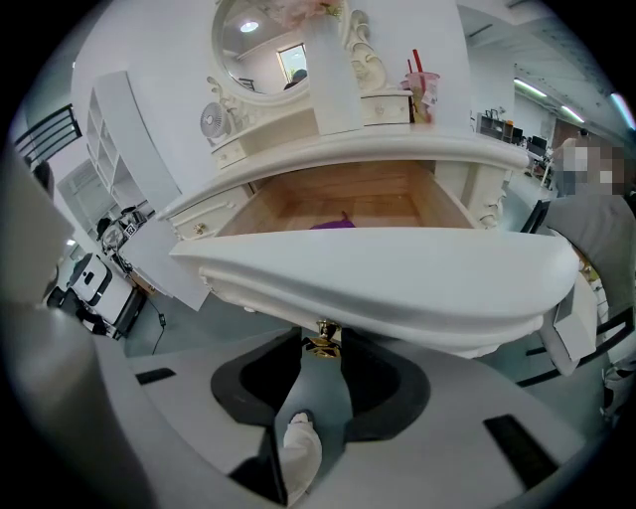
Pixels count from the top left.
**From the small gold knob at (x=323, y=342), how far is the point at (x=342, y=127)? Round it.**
About 32 cm.

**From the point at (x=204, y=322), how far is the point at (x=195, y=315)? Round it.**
About 16 cm.

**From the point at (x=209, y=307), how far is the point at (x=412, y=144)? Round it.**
About 146 cm.

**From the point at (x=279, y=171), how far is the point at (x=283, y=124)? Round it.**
About 38 cm.

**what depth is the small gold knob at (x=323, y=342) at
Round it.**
Somewhere near 10 cm.

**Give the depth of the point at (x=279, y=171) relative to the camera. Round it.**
About 21 cm.

